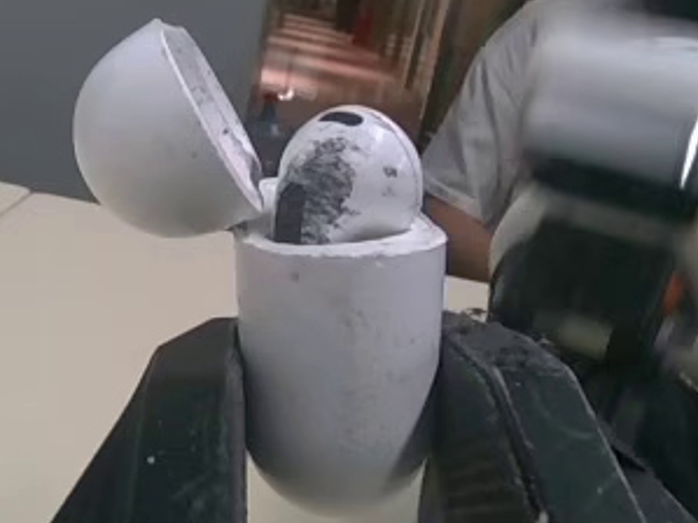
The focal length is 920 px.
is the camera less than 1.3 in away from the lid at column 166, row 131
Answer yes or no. No
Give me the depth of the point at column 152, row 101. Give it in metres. ~0.079 m
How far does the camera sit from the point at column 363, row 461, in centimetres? ~8.5 cm
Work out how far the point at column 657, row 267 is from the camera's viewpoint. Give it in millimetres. ~222 mm
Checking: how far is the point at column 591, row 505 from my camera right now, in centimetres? ~6.5 cm
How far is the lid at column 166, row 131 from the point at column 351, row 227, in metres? ~0.018 m
